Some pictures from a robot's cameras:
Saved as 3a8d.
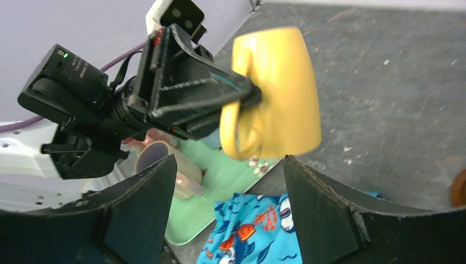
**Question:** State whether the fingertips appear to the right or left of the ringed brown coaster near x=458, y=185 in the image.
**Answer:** left

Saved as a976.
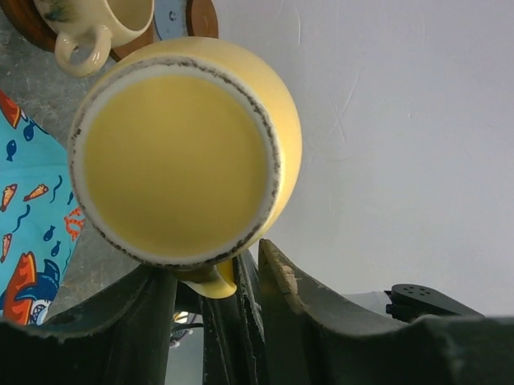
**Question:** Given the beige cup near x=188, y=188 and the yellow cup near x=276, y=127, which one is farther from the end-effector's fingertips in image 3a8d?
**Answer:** beige cup

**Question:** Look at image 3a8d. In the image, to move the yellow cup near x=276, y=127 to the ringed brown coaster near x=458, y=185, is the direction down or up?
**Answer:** down

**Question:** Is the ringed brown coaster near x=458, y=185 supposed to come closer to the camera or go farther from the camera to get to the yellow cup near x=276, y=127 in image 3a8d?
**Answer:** closer

